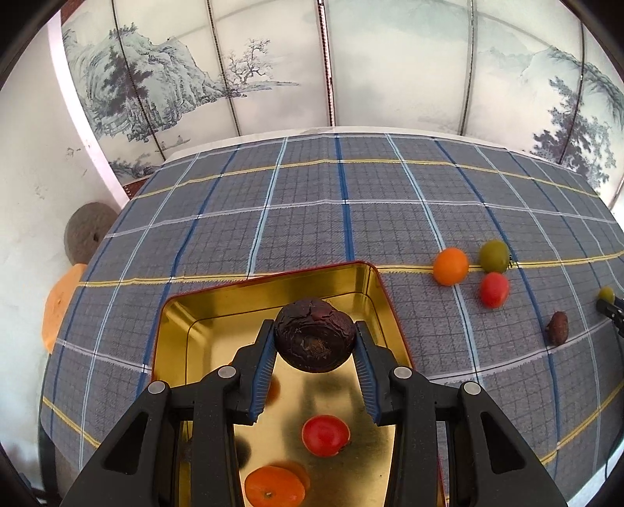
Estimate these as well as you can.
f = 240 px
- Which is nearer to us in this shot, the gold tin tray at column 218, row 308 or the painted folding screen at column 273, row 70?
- The gold tin tray
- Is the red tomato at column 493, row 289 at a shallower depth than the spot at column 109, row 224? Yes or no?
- Yes
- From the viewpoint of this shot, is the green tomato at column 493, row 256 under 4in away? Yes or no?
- No
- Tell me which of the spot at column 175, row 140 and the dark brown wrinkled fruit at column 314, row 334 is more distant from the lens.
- The spot at column 175, row 140
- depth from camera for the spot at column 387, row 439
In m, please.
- 0.137m
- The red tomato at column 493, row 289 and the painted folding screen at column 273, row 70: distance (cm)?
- 94.9cm
